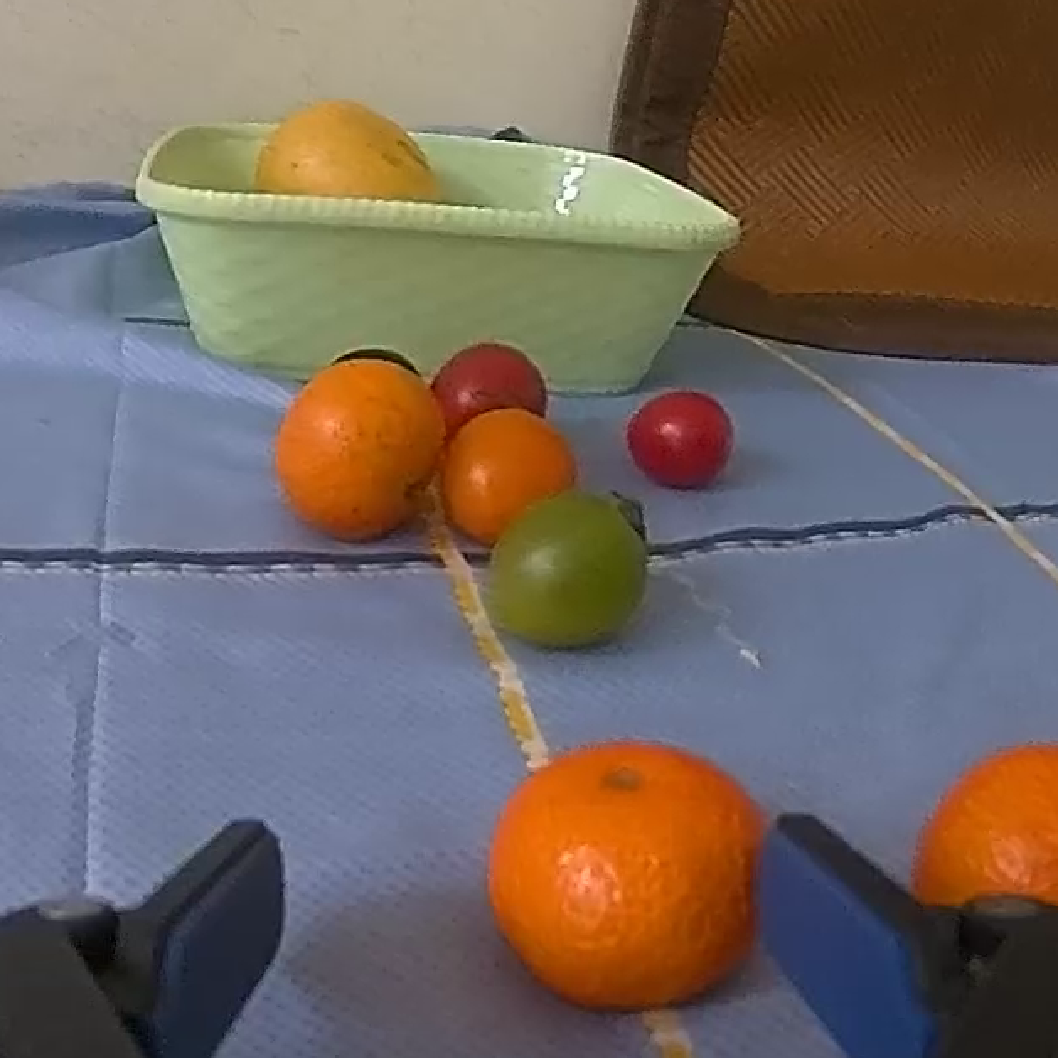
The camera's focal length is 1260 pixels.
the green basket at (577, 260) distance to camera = 334 millimetres.
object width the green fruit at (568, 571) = 30 millimetres.
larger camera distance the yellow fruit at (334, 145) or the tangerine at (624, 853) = The yellow fruit.
